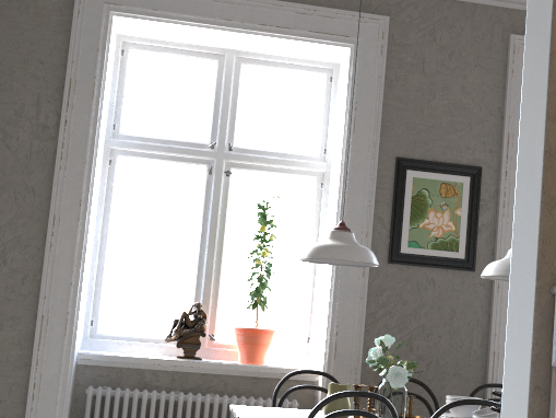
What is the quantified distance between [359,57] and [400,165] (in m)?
0.67

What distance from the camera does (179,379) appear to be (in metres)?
5.53

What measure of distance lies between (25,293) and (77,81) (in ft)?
3.86

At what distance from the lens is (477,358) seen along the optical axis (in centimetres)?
551

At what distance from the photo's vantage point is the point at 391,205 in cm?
554

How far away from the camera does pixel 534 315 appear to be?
2.09 meters

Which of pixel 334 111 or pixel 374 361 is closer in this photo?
pixel 374 361

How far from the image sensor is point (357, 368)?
17.7 ft

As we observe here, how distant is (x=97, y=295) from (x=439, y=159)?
7.01 ft

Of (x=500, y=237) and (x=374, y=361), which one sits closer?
(x=374, y=361)

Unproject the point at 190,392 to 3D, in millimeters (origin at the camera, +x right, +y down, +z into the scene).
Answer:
(-484, 1023, 5466)

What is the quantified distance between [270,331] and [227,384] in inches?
15.3

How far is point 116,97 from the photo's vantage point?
583 cm

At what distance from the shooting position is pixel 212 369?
18.1ft

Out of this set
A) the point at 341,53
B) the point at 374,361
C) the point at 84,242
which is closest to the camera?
the point at 374,361

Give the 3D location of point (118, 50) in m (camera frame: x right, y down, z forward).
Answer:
(-0.94, -0.93, 5.84)

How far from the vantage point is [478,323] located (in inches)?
218

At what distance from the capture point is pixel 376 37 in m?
5.61

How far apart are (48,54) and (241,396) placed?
217 centimetres

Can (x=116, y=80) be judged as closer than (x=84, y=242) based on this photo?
No

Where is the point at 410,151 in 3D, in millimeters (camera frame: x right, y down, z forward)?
(770, -334, 5589)

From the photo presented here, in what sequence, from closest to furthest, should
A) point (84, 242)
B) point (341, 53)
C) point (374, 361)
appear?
point (374, 361) → point (84, 242) → point (341, 53)

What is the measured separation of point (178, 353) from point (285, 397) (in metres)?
0.84
